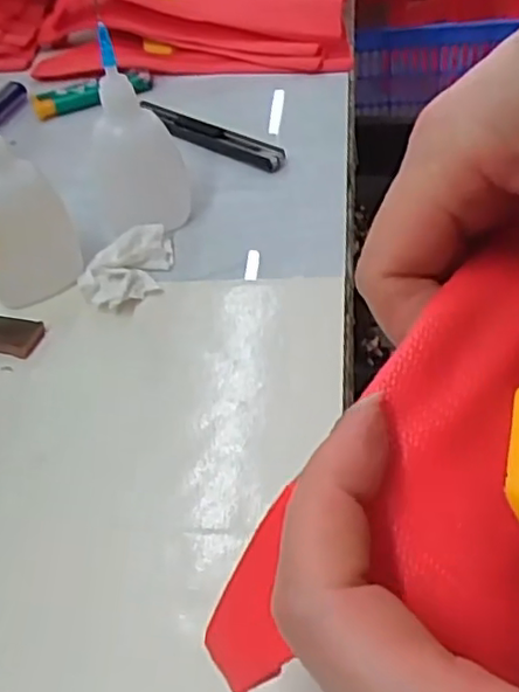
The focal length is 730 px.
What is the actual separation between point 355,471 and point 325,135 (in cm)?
31.9

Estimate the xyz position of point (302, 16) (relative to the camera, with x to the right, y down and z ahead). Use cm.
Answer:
(2.9, -22.3, 48.6)

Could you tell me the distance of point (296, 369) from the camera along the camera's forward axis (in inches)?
11.86

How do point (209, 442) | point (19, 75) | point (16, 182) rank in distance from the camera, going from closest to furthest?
point (209, 442) → point (16, 182) → point (19, 75)

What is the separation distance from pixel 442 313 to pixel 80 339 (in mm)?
195

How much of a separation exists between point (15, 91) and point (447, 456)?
43.3cm

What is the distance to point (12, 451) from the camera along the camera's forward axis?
29.1 cm

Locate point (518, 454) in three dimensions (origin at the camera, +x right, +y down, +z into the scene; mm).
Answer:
(59, 25, 167)

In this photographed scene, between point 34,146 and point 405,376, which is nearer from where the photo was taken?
point 405,376

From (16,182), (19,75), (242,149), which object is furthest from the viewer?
(19,75)

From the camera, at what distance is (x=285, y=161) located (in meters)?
0.40

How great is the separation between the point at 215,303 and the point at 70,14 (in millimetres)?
315

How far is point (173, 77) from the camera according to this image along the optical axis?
0.50 meters

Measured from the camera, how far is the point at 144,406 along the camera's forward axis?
0.30m

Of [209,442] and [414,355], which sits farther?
[209,442]

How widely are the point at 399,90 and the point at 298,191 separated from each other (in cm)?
115.7

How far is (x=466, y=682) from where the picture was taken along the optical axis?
0.406ft

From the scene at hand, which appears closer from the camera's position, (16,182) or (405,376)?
(405,376)

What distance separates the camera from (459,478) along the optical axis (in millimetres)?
163

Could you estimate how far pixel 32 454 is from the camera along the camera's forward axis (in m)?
0.29

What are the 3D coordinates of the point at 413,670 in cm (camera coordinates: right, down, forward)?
(2.6, 5.4, 12.4)

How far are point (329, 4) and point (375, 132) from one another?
11.63 inches

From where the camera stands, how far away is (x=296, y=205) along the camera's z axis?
1.253 feet
